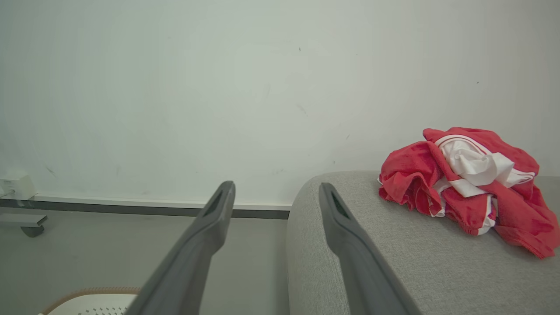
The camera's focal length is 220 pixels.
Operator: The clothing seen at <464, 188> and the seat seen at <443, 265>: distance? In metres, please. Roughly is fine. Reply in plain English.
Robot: 0.11 m
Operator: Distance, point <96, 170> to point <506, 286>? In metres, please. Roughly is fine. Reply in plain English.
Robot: They're about 1.05 m apart.
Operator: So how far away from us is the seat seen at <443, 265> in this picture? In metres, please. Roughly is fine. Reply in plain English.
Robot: Approximately 0.25 m.
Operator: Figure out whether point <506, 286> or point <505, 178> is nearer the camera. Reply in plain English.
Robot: Should be point <506, 286>.
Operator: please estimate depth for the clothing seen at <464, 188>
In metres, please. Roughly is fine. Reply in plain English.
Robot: It's roughly 0.28 m from the lens.
